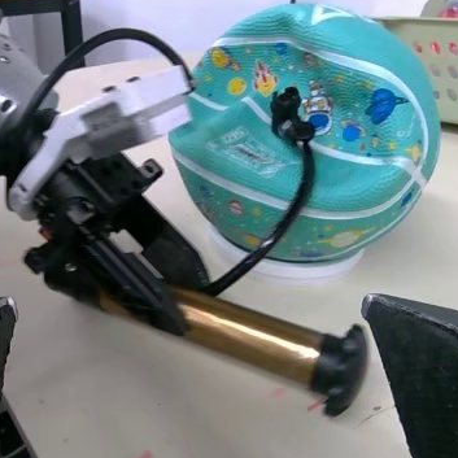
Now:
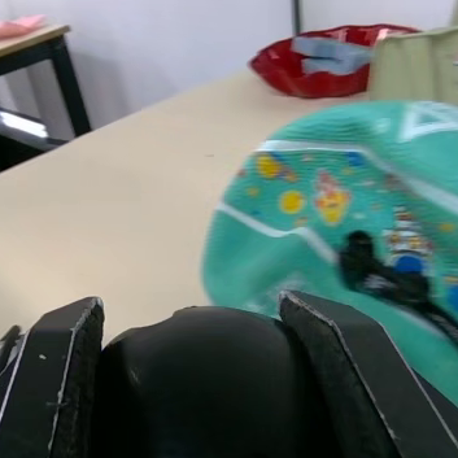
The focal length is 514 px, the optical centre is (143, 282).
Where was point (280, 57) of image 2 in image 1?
hidden
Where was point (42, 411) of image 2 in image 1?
on the gripper
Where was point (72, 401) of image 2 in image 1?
on the gripper
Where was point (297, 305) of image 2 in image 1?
on the gripper
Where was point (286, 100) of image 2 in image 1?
hidden
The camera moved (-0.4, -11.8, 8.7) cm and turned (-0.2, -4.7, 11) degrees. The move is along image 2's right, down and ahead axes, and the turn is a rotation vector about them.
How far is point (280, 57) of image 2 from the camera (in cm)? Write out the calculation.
Match in image 1: hidden, so can't triangulate
Depth by eye ≈ 74.7 cm
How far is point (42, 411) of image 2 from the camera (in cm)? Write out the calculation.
Match in image 1: it moves with the camera, so can't triangulate
Depth by eye ≈ 6.3 cm
